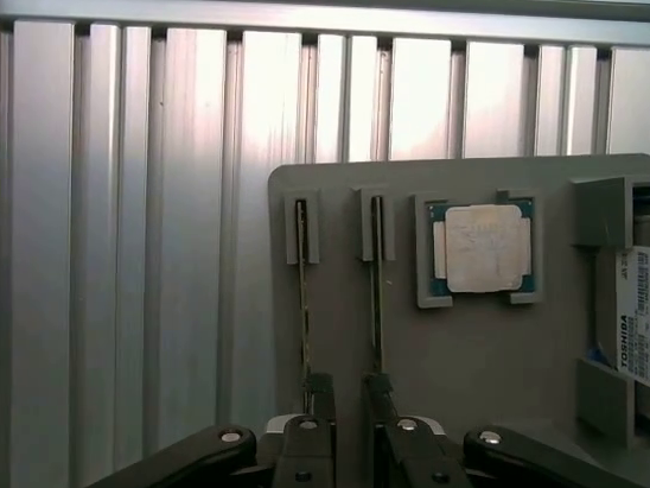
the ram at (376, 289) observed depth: 227 mm
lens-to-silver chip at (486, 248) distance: 234 mm
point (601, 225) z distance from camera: 228 mm
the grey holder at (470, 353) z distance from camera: 248 mm
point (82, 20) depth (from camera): 241 mm
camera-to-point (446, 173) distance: 246 mm
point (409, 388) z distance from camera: 247 mm
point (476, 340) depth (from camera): 248 mm
